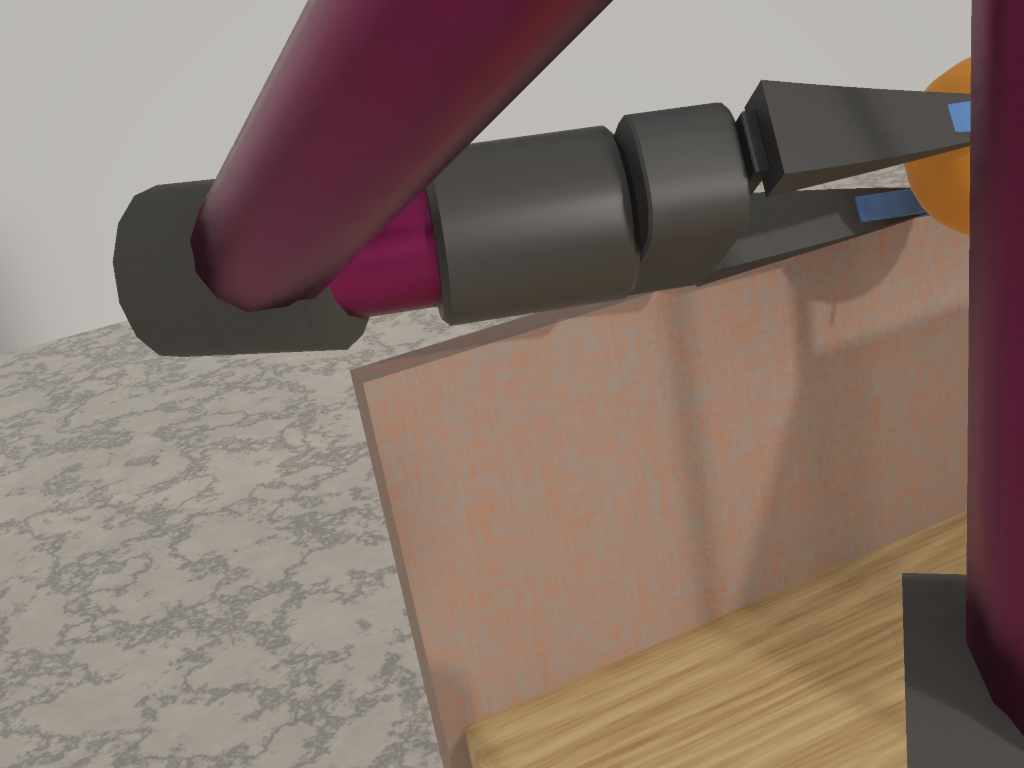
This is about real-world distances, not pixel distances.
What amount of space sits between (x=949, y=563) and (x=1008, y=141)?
0.52 m

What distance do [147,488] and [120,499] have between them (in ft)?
0.23

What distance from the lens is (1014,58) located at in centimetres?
13.2

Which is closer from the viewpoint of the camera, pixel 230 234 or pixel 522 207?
pixel 230 234

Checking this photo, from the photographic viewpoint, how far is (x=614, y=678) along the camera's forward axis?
564 millimetres

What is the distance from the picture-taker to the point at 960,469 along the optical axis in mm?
640

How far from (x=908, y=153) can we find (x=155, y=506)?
8.502ft

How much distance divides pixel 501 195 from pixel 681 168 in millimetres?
66

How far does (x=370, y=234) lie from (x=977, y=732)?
0.701 feet

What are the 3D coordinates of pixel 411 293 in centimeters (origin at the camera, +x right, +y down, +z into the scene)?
(-3.8, -3.4, 42.5)

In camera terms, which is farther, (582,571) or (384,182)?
(582,571)

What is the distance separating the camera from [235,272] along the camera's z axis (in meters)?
0.37

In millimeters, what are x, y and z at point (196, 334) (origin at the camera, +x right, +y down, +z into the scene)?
(-117, -18, 416)

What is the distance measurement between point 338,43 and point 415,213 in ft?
0.56

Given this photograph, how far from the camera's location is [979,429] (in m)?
0.17

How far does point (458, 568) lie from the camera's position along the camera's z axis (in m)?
0.52

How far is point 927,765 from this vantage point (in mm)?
196

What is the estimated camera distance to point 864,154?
0.40 metres

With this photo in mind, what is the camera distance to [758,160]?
40.1cm

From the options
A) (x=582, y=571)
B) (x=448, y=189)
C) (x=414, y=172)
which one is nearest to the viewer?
(x=414, y=172)

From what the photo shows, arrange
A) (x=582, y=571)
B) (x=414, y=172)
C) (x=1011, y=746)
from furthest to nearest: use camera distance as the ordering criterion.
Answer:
(x=582, y=571), (x=414, y=172), (x=1011, y=746)

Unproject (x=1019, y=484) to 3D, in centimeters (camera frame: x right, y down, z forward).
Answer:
(7.5, 1.5, 16.4)

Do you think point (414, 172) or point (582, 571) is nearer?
point (414, 172)
